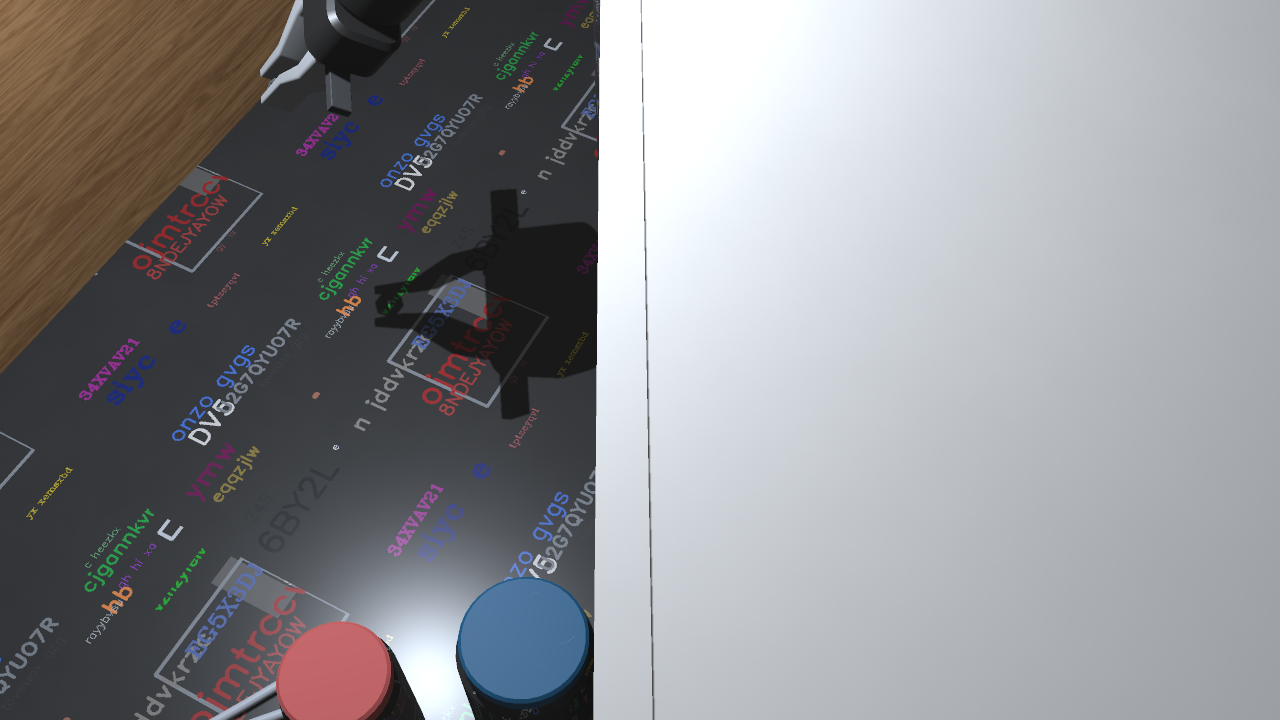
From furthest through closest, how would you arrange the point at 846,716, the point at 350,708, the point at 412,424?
the point at 412,424 → the point at 350,708 → the point at 846,716

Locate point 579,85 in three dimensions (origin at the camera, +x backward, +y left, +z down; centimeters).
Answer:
(-112.0, 5.6, -25.5)

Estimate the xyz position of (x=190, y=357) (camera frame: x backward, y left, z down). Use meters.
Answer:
(-0.954, 0.355, -0.002)

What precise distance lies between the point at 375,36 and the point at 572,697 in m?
0.392

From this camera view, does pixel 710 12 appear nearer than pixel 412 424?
Yes

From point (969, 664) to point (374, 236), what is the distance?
78.3cm

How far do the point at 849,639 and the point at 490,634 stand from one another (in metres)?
0.413

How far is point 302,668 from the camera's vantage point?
26.84 inches

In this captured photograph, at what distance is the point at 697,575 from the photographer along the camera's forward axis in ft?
1.123

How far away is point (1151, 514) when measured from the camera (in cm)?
35.4

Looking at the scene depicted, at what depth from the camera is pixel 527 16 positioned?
46.08 inches

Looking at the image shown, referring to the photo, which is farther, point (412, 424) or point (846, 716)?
point (412, 424)

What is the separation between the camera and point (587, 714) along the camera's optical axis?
76.5cm

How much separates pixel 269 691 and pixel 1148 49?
0.654m

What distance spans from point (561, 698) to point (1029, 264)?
1.375ft

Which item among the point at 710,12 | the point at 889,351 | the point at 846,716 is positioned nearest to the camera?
the point at 846,716

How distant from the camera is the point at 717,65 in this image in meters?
0.453

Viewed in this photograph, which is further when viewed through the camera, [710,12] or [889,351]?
[710,12]

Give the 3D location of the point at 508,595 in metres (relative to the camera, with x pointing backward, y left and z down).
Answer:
(-0.723, 0.079, 0.141)

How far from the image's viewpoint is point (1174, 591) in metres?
0.341

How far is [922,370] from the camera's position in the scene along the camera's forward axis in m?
0.381

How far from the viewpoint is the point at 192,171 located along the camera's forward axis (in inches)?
41.69

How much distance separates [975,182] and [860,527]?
14.3cm
